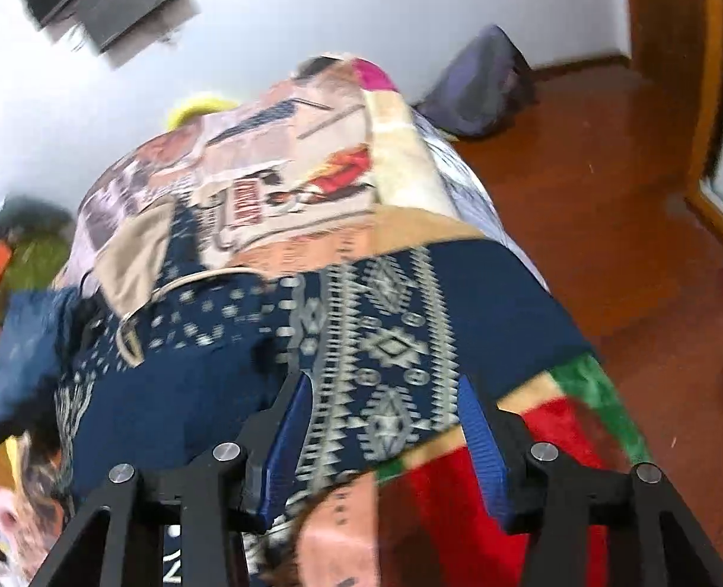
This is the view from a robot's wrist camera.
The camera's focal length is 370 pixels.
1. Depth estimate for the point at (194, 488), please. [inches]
Its depth is about 2.4 in.
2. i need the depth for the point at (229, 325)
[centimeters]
Approximately 25.2 cm.
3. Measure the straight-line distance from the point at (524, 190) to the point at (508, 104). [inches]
It comes to 16.7 in.
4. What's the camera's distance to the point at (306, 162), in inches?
It's 22.3 in away.
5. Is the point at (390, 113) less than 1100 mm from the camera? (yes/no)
Yes.
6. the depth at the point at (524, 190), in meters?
It's 1.022 m away.
